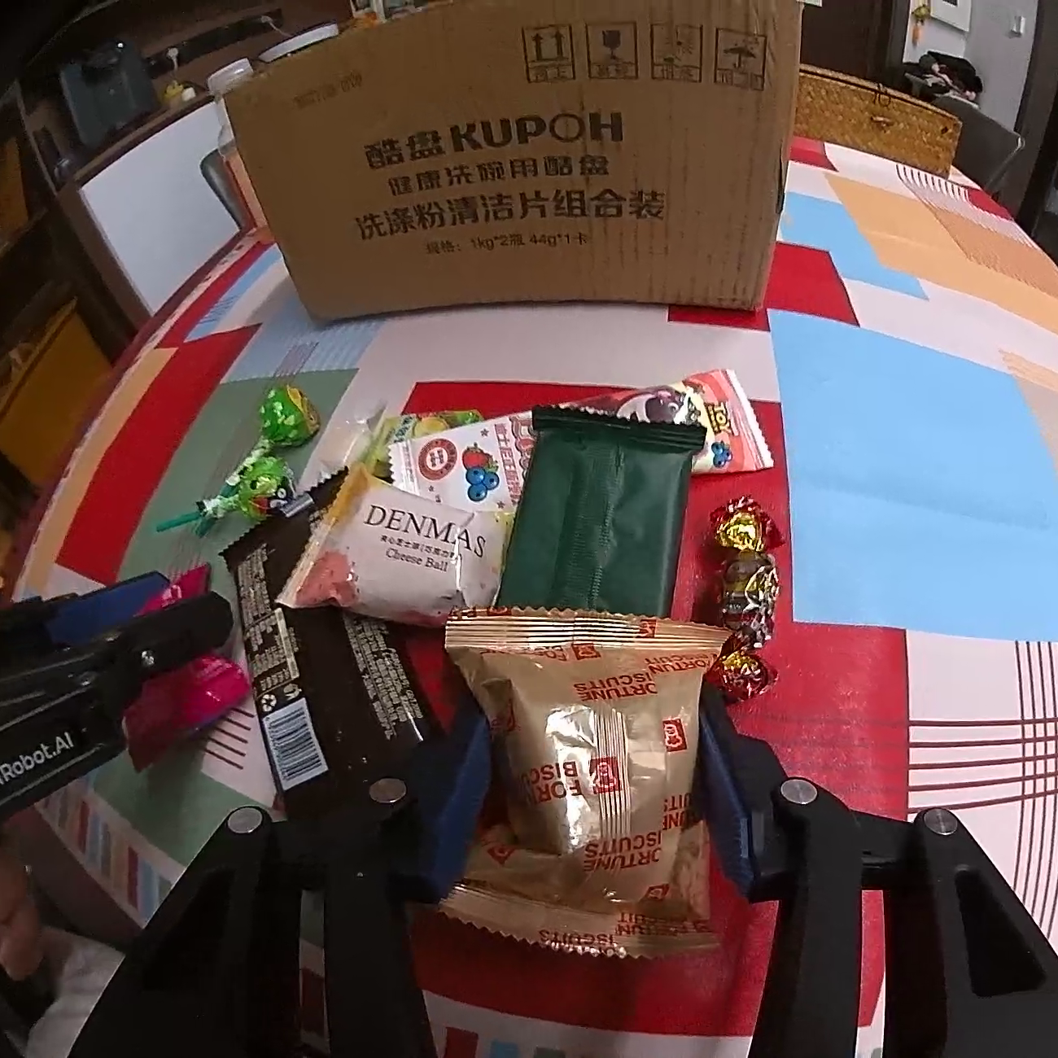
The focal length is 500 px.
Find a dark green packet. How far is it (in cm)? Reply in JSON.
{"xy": [593, 522], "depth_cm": 14.0}
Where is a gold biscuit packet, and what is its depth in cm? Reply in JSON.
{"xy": [597, 774], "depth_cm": 8.8}
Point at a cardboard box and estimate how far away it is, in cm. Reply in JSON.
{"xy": [520, 155], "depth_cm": 14.3}
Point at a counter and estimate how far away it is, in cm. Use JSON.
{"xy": [951, 489], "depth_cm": 15.9}
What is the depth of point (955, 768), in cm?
11.5
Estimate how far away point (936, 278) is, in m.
0.232
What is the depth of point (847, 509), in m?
0.158
